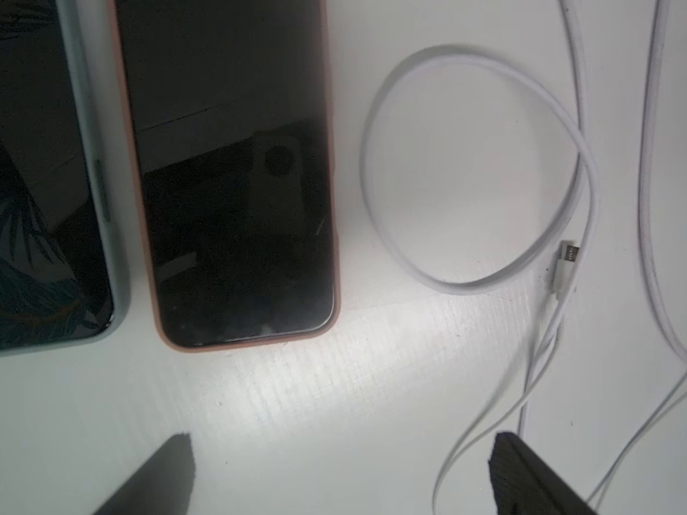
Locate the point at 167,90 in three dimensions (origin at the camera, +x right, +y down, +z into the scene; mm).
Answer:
(-62, -55, 128)

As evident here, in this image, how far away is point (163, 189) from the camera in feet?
0.444

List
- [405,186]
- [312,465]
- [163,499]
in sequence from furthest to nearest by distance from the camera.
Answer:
[312,465]
[405,186]
[163,499]

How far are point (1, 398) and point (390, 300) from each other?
16.2cm

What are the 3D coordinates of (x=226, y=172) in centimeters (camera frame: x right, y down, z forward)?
(-4.4, -3.0, 13.9)

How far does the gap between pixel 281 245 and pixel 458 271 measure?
0.272 feet

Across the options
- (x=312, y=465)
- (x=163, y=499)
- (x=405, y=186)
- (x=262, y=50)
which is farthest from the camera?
(x=312, y=465)

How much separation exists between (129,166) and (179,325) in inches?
2.39

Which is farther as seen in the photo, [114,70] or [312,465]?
[312,465]

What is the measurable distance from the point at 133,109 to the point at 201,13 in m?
0.039

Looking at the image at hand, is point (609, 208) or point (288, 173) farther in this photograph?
point (609, 208)

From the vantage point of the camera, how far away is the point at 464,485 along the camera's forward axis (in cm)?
20.2

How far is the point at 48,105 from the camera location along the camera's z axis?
0.122m

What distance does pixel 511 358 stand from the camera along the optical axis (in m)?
0.191

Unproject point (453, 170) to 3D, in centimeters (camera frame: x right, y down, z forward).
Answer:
(4.9, -3.6, 16.4)

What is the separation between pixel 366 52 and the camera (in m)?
0.147

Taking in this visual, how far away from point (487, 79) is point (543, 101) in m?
0.029

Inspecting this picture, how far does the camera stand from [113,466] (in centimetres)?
16.4

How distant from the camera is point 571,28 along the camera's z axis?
15.9 centimetres

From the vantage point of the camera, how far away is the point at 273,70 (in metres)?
0.133

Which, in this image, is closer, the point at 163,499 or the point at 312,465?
the point at 163,499

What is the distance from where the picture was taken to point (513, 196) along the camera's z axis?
172 mm
